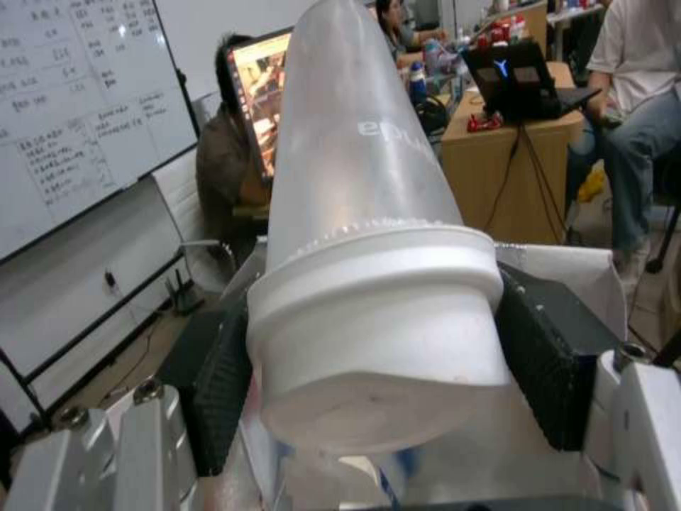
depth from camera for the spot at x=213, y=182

142.9 cm

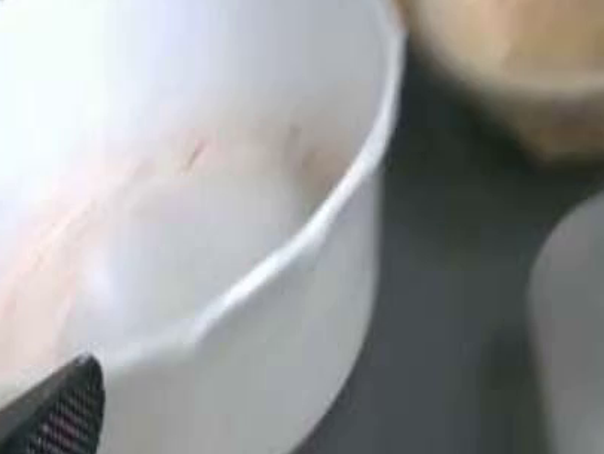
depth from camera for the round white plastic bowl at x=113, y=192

40.9 cm

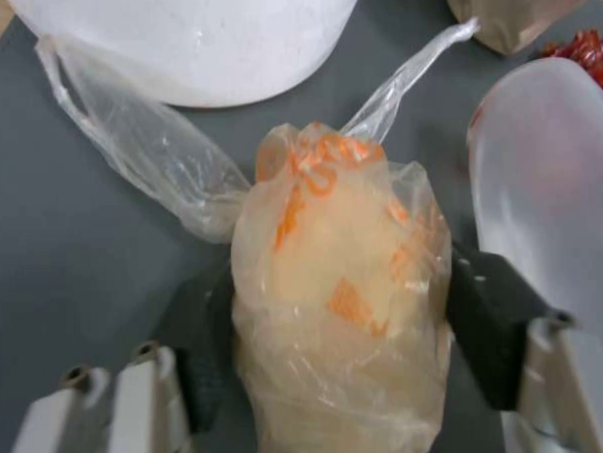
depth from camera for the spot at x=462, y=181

18.8 cm

